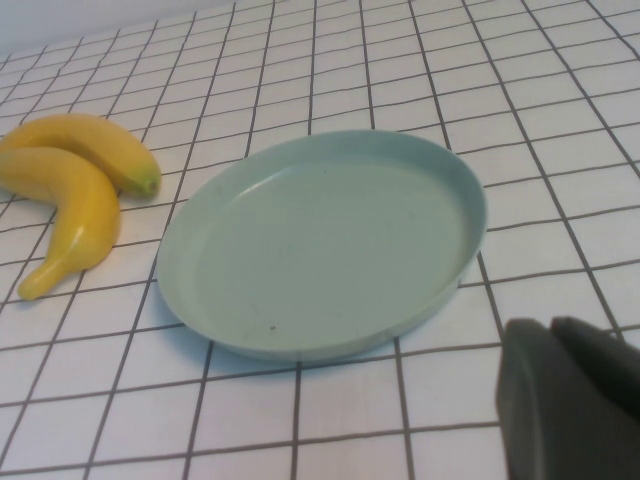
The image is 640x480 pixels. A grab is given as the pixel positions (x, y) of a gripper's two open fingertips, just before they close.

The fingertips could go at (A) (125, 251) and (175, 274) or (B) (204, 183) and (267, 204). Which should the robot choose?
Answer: B

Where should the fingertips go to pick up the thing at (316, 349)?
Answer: [[417, 290], [482, 312]]

